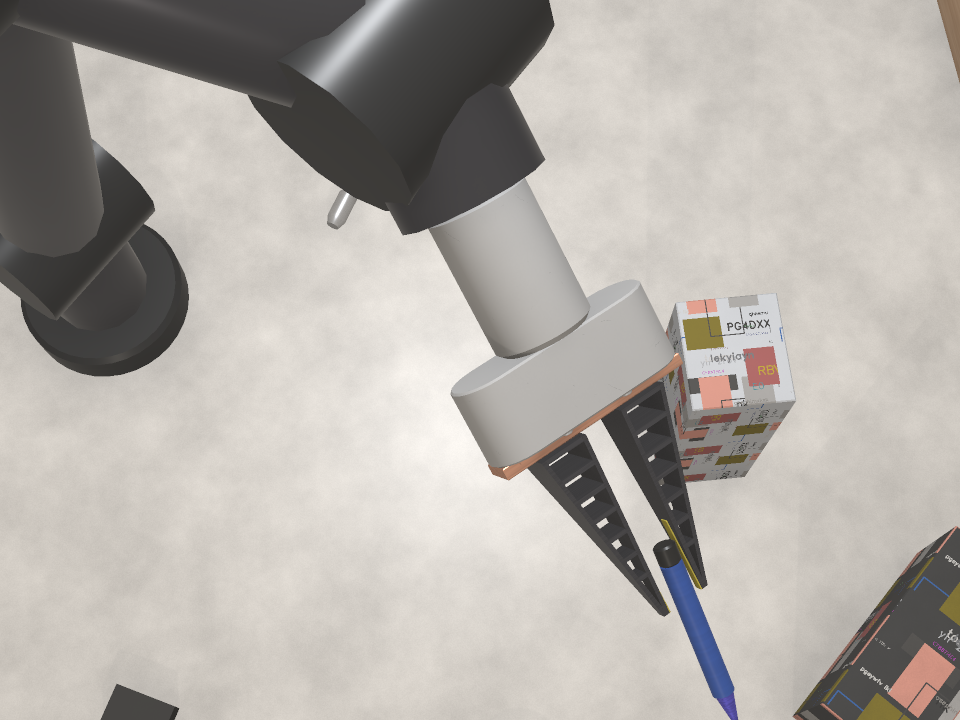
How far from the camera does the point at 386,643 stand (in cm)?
100.9

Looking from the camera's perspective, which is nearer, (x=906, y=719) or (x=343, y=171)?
(x=343, y=171)

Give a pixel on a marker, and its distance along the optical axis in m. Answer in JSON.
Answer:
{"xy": [696, 625], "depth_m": 0.668}

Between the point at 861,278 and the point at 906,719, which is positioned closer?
the point at 906,719

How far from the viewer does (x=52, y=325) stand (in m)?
1.054

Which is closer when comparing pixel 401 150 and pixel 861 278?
pixel 401 150

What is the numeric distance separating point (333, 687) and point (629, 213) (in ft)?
1.417

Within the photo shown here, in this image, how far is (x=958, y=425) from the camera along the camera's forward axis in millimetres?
1059

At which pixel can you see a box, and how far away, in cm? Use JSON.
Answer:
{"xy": [727, 383], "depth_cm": 87.2}

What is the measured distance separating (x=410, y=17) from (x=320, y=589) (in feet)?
1.845

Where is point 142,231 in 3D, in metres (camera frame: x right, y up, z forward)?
(-0.259, 0.099, 1.079)

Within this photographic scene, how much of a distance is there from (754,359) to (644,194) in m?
0.284

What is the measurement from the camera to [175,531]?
1038 millimetres

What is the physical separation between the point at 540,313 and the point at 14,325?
620 millimetres

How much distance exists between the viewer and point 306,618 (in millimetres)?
1016

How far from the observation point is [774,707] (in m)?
0.992

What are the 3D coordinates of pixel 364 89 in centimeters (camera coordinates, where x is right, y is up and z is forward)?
(-4.5, 10.6, 54.9)

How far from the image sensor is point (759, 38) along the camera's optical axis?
117.1cm

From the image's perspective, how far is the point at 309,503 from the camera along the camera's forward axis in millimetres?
1044
